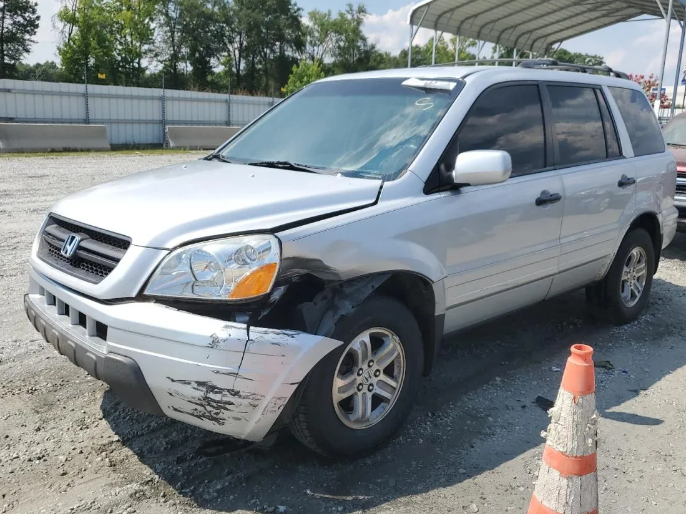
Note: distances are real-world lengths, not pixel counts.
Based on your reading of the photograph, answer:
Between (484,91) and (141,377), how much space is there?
2.56m

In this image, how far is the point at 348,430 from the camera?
10.3ft

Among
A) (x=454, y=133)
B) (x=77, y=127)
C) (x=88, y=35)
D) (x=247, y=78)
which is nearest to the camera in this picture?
(x=454, y=133)

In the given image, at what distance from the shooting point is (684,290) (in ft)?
22.1

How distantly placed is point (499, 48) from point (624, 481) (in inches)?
1099

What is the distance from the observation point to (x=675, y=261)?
8.17 m

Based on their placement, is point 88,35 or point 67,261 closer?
point 67,261

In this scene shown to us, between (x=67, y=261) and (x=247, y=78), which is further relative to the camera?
(x=247, y=78)

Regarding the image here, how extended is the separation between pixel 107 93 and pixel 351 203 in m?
22.6

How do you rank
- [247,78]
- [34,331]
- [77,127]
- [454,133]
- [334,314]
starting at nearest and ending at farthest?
[334,314], [454,133], [34,331], [77,127], [247,78]

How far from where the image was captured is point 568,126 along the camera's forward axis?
460 centimetres

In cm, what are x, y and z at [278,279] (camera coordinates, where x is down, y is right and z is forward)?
(9, -27, 277)

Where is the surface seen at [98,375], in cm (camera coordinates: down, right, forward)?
(51, -105, 284)

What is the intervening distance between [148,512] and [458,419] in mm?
1770

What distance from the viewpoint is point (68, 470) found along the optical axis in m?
3.10

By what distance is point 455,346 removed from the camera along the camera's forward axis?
4.92m

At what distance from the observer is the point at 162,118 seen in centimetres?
2536

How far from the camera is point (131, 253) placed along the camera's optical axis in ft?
9.28

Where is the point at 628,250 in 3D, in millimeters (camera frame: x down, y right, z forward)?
(-53, 2315, 5263)

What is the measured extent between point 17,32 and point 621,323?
58752 millimetres

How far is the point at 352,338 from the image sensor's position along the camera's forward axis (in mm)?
2975

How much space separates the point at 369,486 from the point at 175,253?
4.59 ft

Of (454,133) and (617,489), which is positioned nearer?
(617,489)
